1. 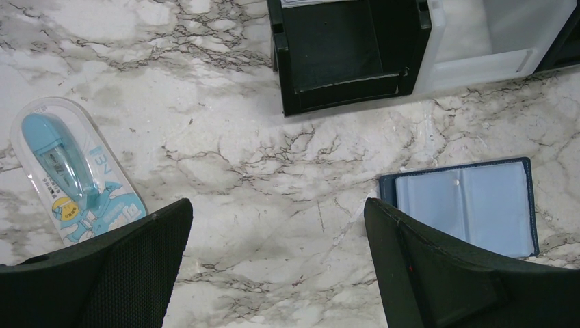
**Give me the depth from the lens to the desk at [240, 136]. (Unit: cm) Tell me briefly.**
The depth is 28.9 cm.

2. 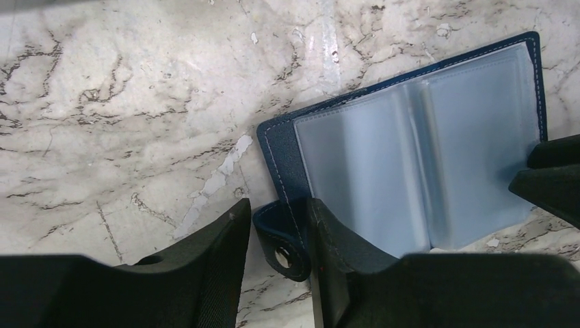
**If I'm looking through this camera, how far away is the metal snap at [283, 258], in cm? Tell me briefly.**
The camera is 13.9 cm from the metal snap at [283, 258].

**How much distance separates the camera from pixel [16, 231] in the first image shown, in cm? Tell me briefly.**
Depth: 27.3 cm.

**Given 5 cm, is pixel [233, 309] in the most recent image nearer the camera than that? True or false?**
False.

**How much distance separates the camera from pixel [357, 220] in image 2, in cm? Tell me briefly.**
15.4 cm from the camera.

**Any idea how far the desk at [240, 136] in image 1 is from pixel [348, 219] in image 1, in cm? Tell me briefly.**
That's roughly 13.4 cm.

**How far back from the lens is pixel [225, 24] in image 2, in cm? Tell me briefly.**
Approximately 13.4 cm.

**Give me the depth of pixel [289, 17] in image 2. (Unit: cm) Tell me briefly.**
I'd estimate 13.9 cm.

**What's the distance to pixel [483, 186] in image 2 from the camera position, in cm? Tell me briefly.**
Close to 16.2 cm.

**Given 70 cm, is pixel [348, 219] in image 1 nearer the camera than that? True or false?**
True.

